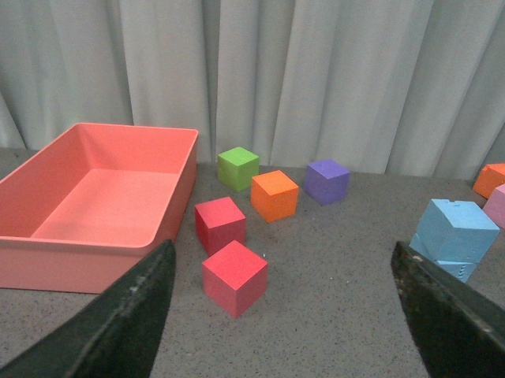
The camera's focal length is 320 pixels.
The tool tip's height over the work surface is 27.3 centimetres.
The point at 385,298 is 0.0 centimetres above the work surface.
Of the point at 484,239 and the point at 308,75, the point at 308,75 is higher.
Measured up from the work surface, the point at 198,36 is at 26.4 centimetres.
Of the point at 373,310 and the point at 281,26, the point at 281,26 is higher.
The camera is 34.4 centimetres above the work surface.
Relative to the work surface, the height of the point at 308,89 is 18.5 centimetres.
